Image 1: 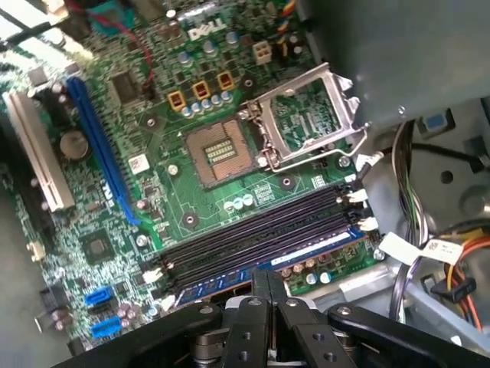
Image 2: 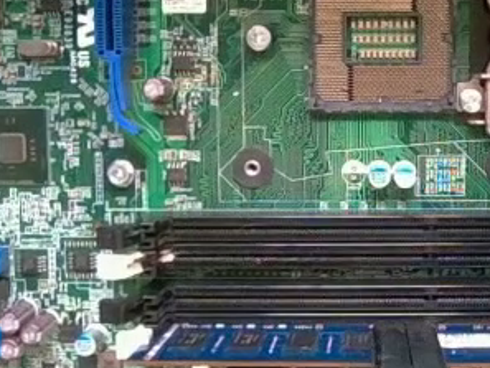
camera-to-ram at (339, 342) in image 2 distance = 18.2 cm
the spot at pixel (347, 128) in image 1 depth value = 19.3 cm
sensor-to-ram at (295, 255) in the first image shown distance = 19.5 cm
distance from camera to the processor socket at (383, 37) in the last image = 18.4 cm
